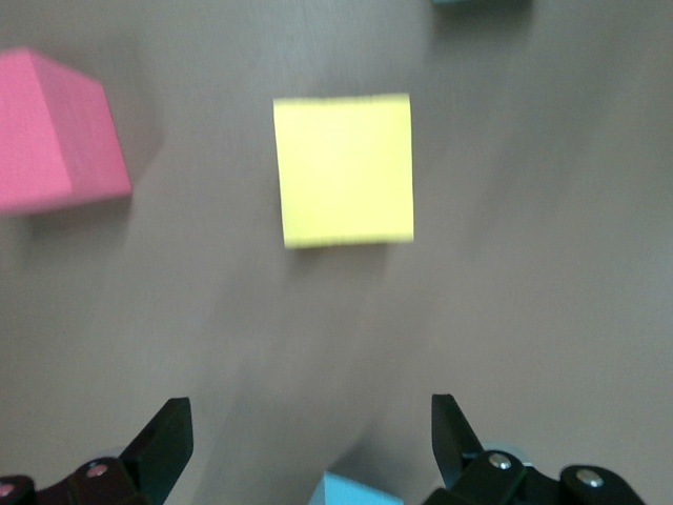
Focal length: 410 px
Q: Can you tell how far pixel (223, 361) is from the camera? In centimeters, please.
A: 25.3 centimeters.
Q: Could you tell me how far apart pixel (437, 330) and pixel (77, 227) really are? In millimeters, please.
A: 226 millimeters.
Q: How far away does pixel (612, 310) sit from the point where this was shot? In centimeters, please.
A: 26.7 centimeters.
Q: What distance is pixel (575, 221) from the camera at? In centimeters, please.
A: 25.5 centimeters.
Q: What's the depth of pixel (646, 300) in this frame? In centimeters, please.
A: 26.8 centimeters.
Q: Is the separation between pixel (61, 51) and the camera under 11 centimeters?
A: No.
